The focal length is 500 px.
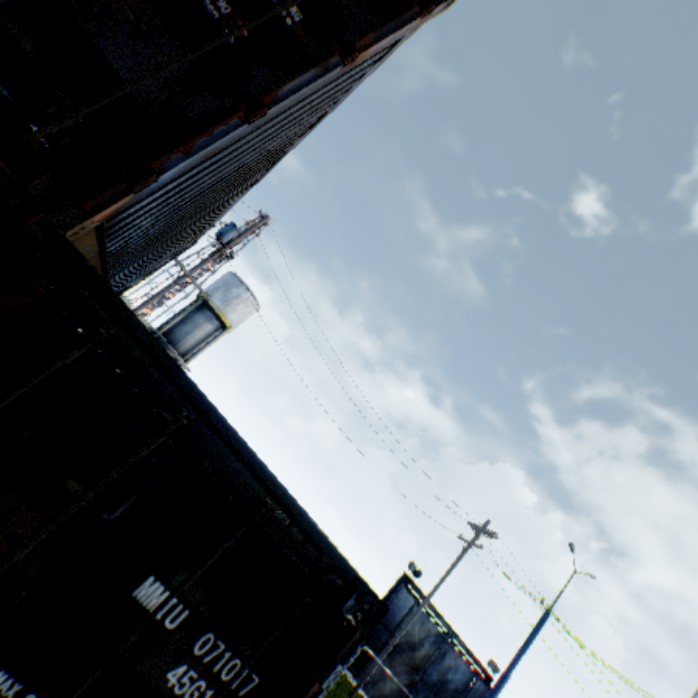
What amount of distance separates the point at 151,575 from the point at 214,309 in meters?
39.1

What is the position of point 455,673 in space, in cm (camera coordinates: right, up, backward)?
(703, -2105, -3409)

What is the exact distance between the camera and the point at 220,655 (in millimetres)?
2553

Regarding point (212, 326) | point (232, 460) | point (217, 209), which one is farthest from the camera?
point (212, 326)

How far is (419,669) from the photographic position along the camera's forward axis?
3295 centimetres

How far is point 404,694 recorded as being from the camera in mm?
32513

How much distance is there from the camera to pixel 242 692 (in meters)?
2.61

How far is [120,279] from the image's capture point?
8.45 m

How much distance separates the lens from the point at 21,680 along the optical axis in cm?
221

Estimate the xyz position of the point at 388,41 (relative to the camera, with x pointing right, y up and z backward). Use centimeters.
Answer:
(25, 198, -304)

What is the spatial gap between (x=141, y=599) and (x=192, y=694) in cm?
55

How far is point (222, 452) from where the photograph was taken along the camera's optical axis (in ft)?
8.25

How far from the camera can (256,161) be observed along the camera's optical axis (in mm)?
5126

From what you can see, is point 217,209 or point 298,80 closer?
point 298,80

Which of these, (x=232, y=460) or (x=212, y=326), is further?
(x=212, y=326)

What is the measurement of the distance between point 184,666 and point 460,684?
38735mm

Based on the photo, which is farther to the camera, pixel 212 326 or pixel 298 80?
pixel 212 326

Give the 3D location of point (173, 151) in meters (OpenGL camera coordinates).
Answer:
(-0.87, 0.99, -2.44)

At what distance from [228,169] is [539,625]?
21.2 meters

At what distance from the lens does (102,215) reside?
94.9 inches

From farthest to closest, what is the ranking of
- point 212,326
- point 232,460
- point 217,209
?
point 212,326 → point 217,209 → point 232,460

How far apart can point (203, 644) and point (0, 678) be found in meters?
0.79

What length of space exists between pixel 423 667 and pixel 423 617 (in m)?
3.13
